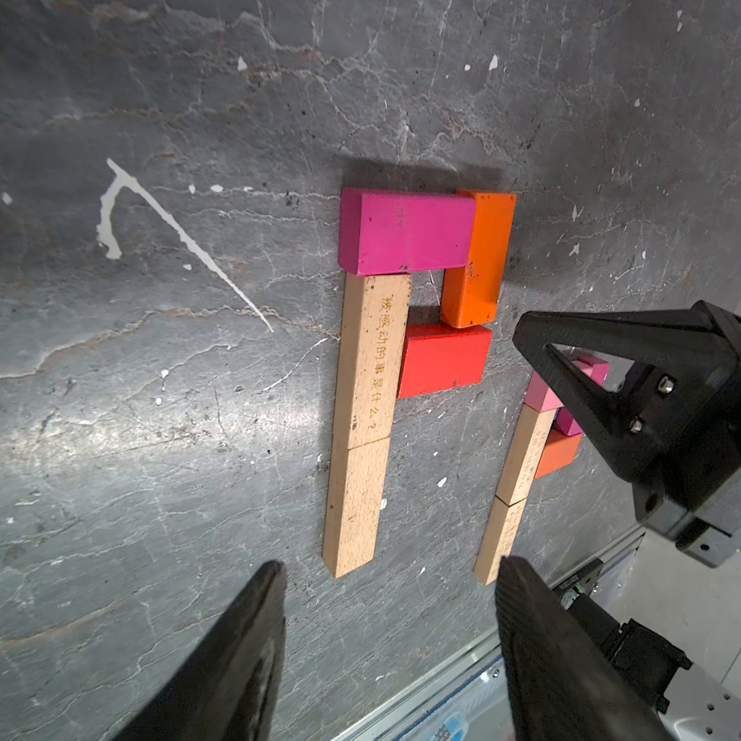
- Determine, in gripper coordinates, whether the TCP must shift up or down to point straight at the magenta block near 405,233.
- up
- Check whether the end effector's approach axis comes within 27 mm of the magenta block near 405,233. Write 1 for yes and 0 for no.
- 0
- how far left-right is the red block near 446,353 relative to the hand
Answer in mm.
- right by 26 mm
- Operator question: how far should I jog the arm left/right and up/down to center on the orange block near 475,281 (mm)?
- right by 39 mm, then up by 27 mm
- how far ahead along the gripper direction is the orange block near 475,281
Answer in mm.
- around 131 mm
